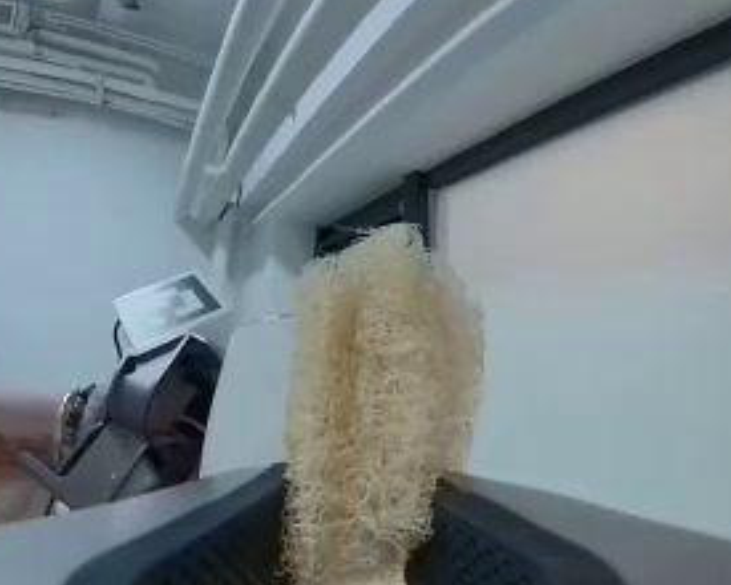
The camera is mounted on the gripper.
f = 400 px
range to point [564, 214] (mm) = 1014
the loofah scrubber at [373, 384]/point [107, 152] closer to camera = loofah scrubber at [373, 384]
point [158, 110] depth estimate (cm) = 238.3
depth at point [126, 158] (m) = 2.390
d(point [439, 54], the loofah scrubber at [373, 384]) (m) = 1.118
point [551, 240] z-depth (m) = 1.044
